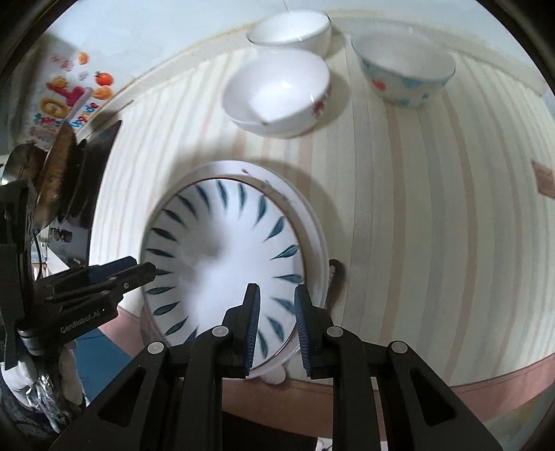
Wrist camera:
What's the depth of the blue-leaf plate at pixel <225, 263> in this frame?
20.8 cm
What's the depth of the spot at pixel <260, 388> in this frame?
19.8 cm
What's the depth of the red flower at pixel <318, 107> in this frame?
17.9 cm
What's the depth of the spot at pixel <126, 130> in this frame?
35.6 cm
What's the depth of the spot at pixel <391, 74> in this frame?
13.9 cm
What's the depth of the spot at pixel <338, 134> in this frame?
20.6 cm
